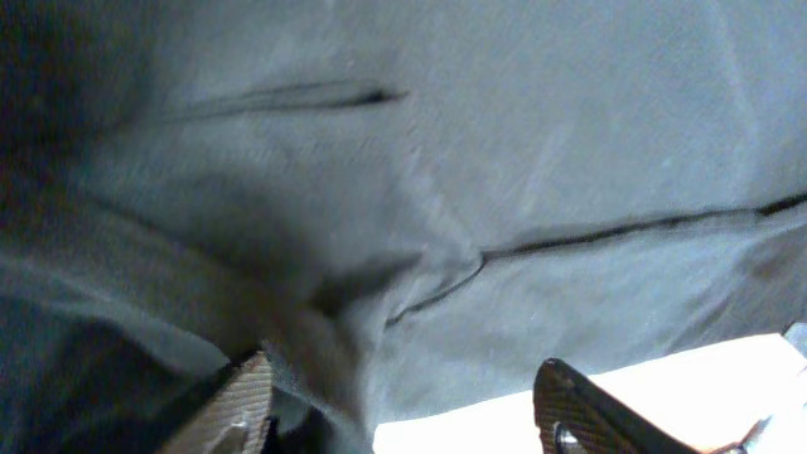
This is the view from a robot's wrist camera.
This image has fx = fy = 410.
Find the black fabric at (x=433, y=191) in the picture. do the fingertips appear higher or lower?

lower

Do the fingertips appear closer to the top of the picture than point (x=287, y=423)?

yes

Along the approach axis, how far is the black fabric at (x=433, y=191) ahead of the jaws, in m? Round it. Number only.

0.08

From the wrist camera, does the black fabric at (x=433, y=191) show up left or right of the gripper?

right

